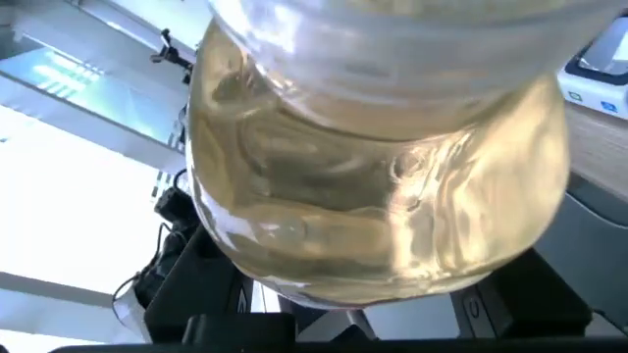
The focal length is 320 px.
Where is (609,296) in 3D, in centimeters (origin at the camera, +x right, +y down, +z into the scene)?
(81.4, 33.5, 86.7)

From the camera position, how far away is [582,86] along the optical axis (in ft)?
1.327

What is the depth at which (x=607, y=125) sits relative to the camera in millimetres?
417

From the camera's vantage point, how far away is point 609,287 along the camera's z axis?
87.4cm

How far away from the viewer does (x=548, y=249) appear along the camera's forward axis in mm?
1036

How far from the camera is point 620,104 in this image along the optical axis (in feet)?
1.226

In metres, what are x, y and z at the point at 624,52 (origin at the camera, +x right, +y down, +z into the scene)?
(0.378, -0.148, 0.385)

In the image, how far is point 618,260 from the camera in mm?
883

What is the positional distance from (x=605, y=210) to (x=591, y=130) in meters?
0.745

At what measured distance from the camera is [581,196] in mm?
1020

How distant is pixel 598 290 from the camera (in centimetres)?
89.2

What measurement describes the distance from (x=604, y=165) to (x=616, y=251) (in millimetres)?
731

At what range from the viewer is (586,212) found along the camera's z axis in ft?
3.249

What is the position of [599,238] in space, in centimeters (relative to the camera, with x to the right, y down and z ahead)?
(85.0, 19.1, 93.8)
